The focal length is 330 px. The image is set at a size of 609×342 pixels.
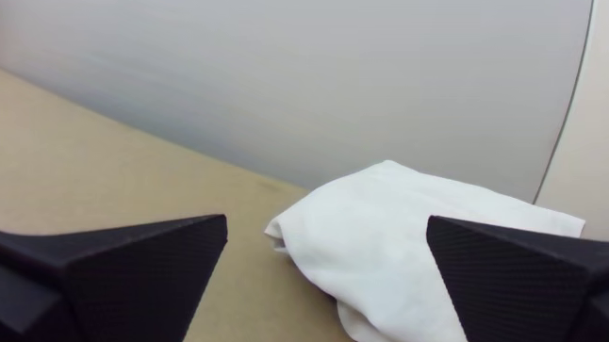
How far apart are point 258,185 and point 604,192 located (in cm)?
74.5

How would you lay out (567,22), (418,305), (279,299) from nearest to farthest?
(418,305), (279,299), (567,22)

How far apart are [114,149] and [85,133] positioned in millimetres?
78

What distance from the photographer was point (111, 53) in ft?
1.880

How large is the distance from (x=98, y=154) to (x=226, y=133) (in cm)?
26.0

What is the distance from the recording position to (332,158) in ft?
2.043

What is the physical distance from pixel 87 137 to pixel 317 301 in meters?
0.439

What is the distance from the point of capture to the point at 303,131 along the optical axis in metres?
0.609

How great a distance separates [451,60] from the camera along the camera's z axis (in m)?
0.557

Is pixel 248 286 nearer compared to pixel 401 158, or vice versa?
pixel 248 286

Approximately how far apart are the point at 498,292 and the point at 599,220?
2.500ft

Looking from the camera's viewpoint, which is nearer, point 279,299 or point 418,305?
point 418,305

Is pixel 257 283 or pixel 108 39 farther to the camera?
pixel 108 39

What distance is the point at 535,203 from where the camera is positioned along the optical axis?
644mm

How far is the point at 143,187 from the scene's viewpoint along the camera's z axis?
39.0cm

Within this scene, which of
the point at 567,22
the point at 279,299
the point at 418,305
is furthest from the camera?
the point at 567,22

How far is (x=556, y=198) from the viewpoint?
598 mm

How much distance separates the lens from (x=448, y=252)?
0.088m

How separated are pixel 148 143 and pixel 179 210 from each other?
221mm

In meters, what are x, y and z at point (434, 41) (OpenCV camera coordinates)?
(0.246, -0.245, 0.547)

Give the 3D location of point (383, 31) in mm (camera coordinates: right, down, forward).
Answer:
(144, -257, 547)

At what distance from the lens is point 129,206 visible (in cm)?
33.7

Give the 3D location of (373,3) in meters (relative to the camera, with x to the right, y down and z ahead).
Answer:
(0.125, -0.309, 0.531)
